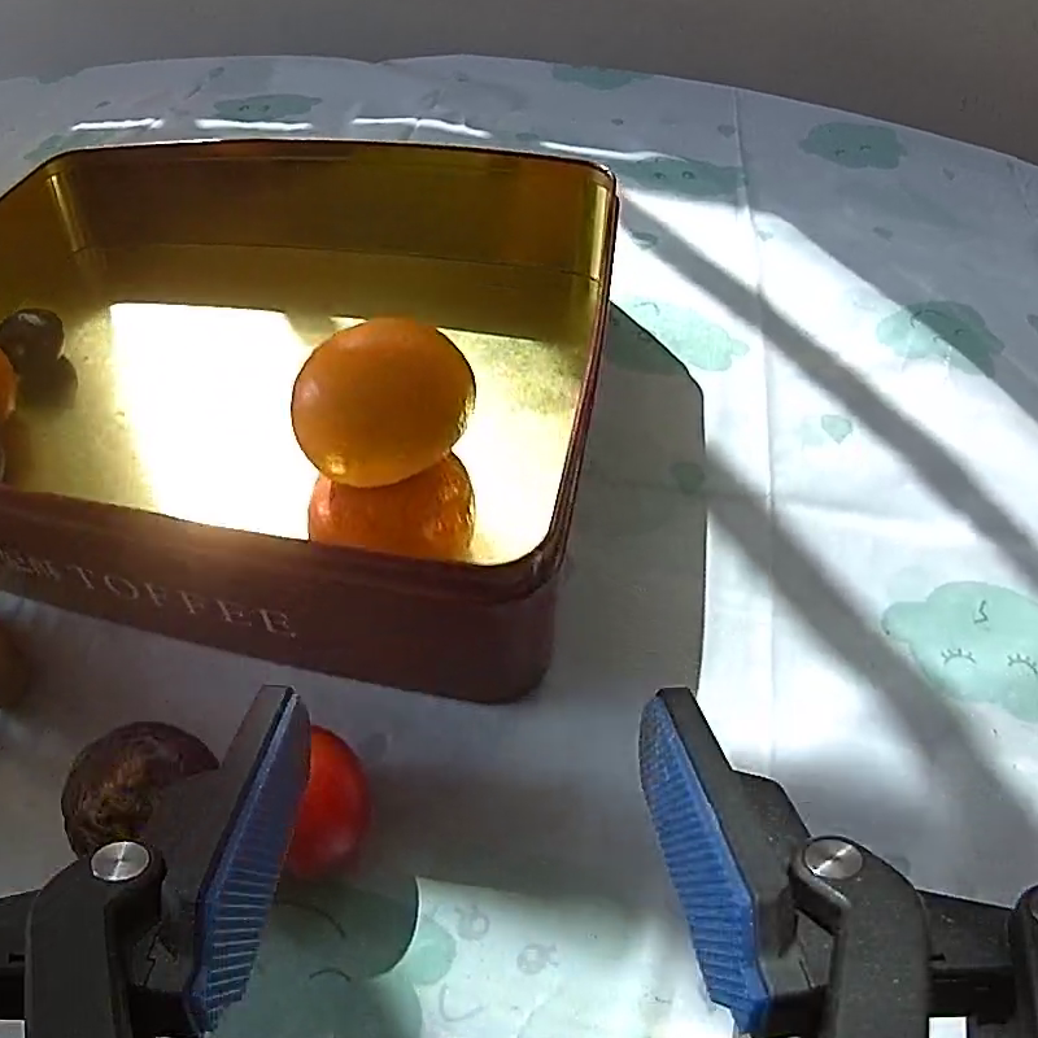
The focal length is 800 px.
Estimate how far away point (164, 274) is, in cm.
29.9
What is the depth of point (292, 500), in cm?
22.1
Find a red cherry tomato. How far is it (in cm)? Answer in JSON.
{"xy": [330, 829], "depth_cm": 14.1}
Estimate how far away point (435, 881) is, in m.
0.15
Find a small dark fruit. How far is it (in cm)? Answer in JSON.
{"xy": [113, 783], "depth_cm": 13.9}
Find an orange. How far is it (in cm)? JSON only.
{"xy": [380, 401], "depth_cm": 16.3}
